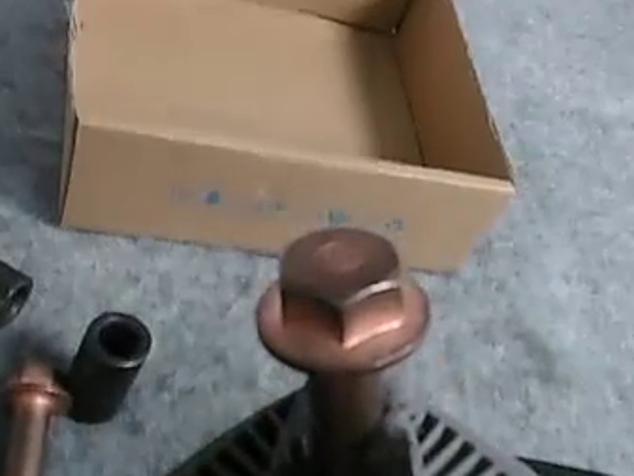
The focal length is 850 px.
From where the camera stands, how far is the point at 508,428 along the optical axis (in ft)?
0.93

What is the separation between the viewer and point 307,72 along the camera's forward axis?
369mm

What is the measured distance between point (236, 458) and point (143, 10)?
28.0cm

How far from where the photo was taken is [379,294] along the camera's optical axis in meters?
0.10

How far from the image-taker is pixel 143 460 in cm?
23.6

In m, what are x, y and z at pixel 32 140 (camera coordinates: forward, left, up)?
(0.293, 0.094, 0.032)

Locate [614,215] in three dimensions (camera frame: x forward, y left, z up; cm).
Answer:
(38.0, -13.5, 1.0)

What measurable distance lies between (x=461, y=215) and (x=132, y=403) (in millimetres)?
130

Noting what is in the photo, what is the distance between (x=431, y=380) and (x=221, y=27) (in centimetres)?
17.9

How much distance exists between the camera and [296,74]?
36.5cm

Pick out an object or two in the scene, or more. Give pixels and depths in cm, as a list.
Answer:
- cardboard box (245, 190): 27.8 cm

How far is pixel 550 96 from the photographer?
16.71 inches

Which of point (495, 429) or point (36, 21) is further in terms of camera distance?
point (36, 21)

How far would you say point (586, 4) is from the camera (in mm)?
502

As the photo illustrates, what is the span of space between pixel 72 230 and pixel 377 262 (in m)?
0.20

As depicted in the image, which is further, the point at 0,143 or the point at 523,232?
the point at 523,232

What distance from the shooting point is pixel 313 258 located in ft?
0.33

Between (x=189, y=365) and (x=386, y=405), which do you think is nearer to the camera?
(x=386, y=405)
